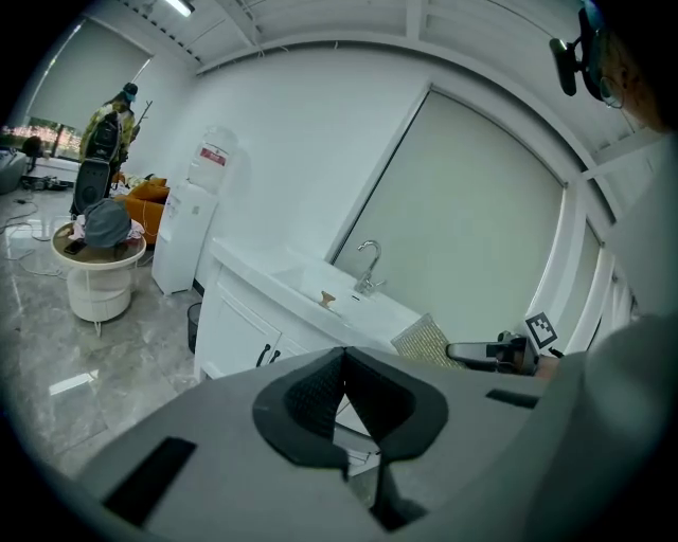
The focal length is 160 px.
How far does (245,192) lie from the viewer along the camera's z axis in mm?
994

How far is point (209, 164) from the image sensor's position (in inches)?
32.41

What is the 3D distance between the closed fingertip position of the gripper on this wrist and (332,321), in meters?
0.29

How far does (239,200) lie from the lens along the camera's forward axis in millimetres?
1006

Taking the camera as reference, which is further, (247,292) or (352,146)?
(352,146)

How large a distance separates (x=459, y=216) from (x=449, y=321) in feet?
2.30

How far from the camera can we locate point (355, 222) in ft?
3.31

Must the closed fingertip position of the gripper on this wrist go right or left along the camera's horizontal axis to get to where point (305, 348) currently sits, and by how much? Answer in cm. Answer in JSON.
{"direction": "left", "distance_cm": 10.8}

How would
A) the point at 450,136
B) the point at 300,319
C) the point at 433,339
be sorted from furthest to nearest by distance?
the point at 450,136
the point at 300,319
the point at 433,339

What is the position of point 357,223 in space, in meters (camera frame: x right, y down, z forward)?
(0.112, -0.297, 1.007)

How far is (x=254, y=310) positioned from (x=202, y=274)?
1.14m

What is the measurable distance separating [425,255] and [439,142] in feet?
2.86

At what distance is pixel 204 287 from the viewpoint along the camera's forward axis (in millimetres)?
1136

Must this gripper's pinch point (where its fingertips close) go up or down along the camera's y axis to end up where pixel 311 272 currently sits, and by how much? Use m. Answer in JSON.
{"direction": "up", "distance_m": 0.040}

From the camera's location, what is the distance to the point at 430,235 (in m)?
0.93

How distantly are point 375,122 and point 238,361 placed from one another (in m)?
1.45

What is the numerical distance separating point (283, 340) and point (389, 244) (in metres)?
0.81

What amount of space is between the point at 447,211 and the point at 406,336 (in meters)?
1.00

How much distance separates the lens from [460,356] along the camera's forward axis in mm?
194

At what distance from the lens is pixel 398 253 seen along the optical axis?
0.97m

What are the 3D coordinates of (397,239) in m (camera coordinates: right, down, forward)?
(0.363, -0.190, 0.966)

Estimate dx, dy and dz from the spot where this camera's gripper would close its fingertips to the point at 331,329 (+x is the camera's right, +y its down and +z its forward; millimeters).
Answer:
(-31, 99, 280)

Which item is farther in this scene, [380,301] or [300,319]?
[380,301]

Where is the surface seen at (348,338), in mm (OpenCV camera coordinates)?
(20, 173, 385)

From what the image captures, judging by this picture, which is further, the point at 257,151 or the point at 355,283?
the point at 257,151

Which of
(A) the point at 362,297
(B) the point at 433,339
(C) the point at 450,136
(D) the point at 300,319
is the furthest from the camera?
(C) the point at 450,136

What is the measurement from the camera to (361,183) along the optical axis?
0.83 meters
